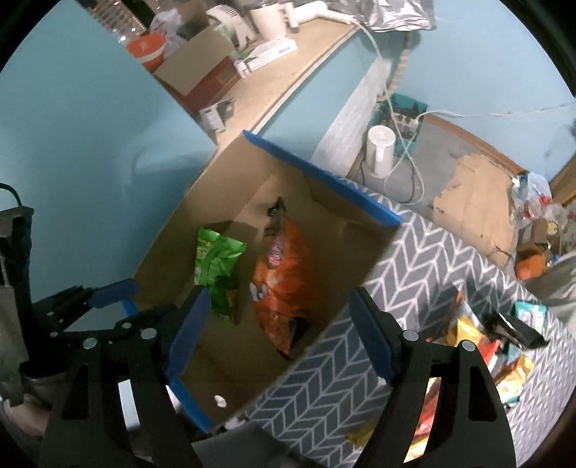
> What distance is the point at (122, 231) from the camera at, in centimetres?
29.2 cm.
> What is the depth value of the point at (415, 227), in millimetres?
254 mm.
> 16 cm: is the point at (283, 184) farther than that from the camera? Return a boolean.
True
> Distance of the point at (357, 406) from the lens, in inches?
8.3 in.
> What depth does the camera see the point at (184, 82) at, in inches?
12.1 in.
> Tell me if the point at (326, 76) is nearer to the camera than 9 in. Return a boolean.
False
